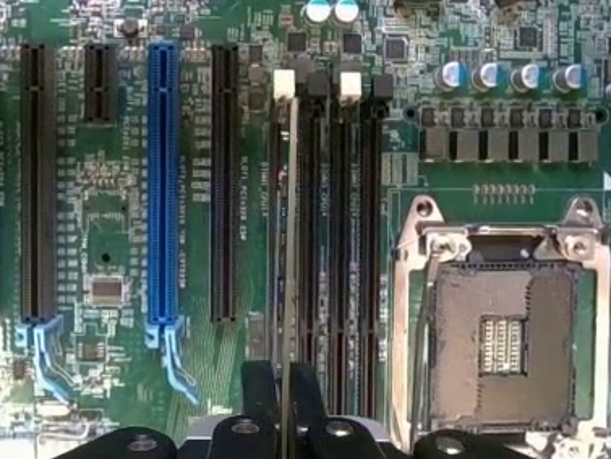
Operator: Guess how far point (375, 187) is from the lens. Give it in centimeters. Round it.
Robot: Somewhere near 22 centimeters.
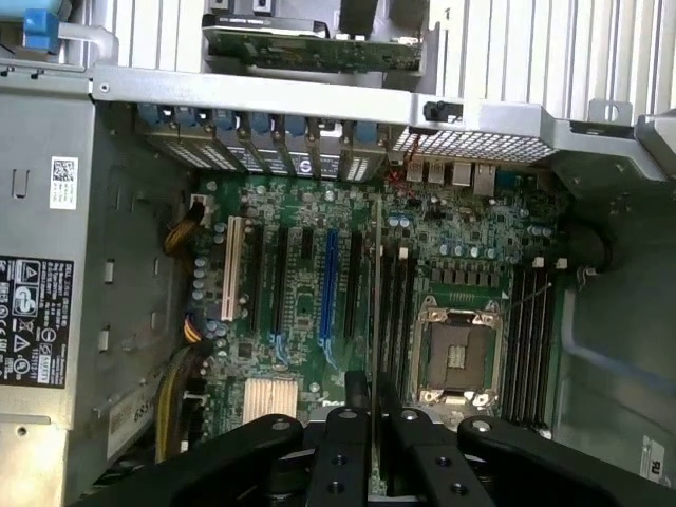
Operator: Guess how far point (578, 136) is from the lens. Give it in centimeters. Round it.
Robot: Somewhere near 23 centimeters.
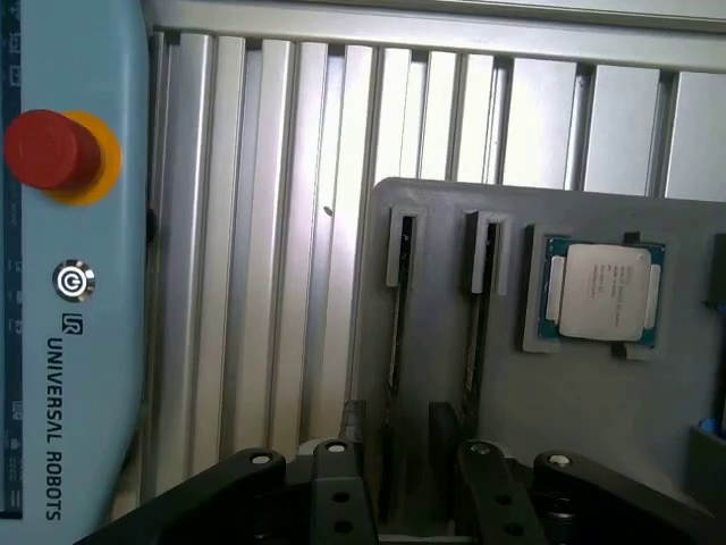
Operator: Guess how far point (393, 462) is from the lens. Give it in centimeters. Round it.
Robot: Somewhere near 21 centimeters.
